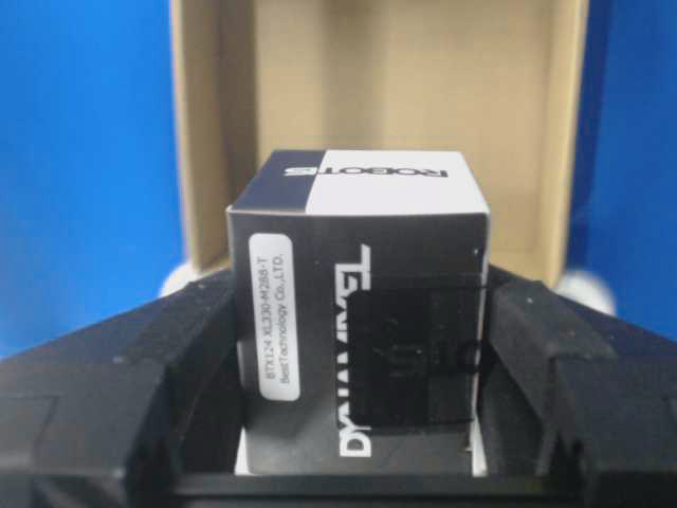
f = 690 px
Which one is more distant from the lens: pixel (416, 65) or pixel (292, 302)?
pixel (416, 65)
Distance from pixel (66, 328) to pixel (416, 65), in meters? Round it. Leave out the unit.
0.32
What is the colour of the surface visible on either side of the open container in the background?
The surface is blue.
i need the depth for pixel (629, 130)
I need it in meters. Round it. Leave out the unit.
0.43
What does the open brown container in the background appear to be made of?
Cardboard
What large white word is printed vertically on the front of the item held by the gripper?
The word "DYNAMIXEL" is printed vertically on it.
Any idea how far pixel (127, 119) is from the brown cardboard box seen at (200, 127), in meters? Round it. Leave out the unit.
0.08
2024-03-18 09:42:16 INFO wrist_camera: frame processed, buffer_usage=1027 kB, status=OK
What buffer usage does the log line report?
1027 kB
